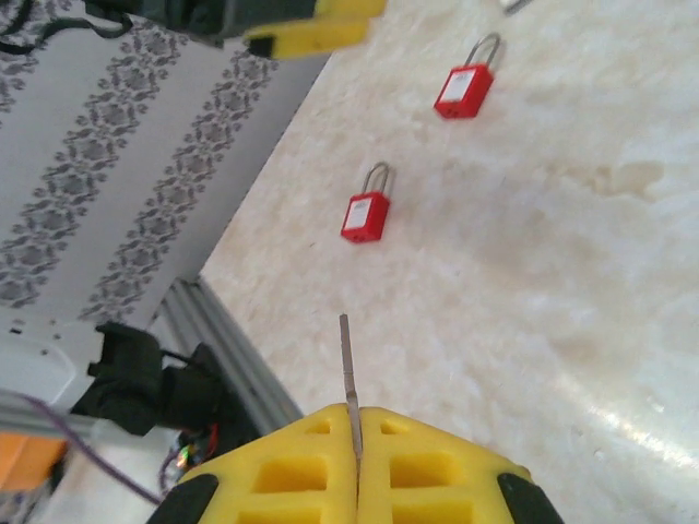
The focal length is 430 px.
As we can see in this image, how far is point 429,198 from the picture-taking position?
38.7cm

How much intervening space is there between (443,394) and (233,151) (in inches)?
22.62

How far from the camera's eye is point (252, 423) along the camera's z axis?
1.407 feet

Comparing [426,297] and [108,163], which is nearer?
[426,297]

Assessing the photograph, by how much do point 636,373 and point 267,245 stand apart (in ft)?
1.424

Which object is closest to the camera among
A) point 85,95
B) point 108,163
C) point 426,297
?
point 426,297

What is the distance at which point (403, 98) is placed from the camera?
1.580 ft

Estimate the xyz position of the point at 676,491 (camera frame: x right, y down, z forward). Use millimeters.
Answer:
(151, 104, 196)

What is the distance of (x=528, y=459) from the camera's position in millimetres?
245

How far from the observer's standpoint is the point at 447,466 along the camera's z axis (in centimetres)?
7.0

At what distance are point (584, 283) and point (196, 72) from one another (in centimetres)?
62.8

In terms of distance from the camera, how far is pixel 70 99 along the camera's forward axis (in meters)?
0.584

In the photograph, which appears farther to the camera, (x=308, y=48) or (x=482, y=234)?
(x=482, y=234)

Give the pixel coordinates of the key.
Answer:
[347, 366]

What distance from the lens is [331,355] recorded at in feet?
1.286

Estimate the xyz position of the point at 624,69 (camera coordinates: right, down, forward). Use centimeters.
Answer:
(19.6, -14.1, 30.3)

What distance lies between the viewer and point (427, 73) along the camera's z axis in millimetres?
467

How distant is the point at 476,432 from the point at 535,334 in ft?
0.238
